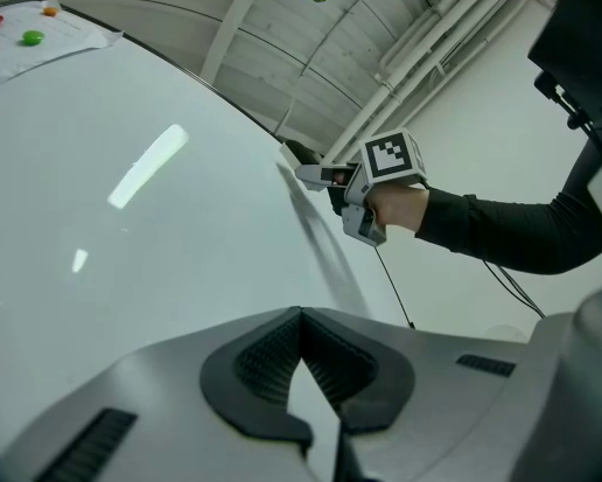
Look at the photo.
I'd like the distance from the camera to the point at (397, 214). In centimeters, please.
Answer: 22 cm
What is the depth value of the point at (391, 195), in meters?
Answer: 0.22 m
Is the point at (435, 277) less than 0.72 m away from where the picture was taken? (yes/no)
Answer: no
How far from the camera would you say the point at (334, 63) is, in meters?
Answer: 1.05 m
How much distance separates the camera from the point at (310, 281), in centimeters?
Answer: 22 cm
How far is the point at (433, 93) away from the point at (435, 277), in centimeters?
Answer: 169 cm
